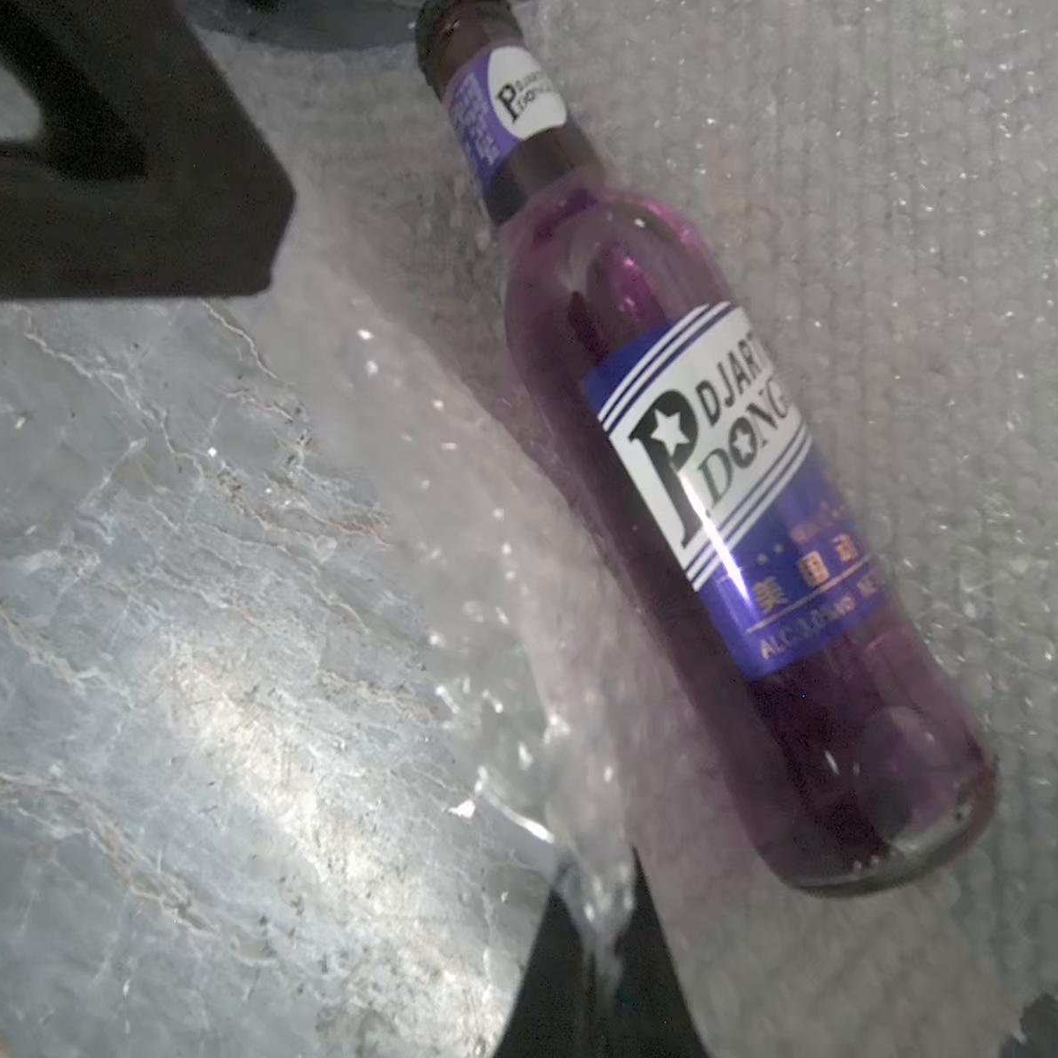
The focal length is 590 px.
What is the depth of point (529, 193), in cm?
13.5
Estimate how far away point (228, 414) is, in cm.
16.8
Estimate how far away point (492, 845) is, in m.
0.152
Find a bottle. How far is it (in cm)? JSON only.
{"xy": [858, 758], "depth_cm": 10.6}
